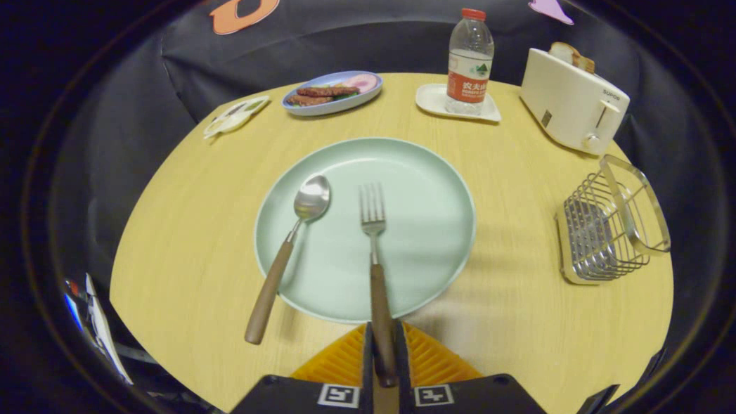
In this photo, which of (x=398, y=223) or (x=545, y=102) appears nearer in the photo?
(x=398, y=223)

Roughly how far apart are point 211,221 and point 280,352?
8.63 inches

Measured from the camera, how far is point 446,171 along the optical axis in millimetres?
210

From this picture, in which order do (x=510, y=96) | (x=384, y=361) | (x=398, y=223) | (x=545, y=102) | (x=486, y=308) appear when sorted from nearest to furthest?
(x=384, y=361) < (x=486, y=308) < (x=398, y=223) < (x=545, y=102) < (x=510, y=96)

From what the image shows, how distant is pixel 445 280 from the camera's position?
15.2 cm

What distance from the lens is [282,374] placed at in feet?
0.430

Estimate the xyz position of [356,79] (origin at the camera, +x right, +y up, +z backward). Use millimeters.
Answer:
(-32, 324, -423)

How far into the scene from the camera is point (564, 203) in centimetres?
16.7

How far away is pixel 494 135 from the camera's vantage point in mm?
278

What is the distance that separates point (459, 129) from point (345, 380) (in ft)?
1.122

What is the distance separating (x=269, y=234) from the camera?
0.208 m

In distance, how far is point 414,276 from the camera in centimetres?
17.1

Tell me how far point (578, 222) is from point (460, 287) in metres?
0.135

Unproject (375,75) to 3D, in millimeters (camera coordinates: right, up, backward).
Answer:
(7, 325, -406)

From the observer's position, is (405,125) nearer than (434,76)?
Yes

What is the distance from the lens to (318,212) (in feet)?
0.728

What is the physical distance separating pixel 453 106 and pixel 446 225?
0.774ft

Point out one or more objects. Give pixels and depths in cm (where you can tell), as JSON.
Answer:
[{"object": "spoon", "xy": [285, 252], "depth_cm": 17.5}, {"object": "wire holder", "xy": [609, 224]}, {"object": "plate", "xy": [422, 182], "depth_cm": 22.6}, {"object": "fork", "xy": [375, 252], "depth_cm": 18.4}]
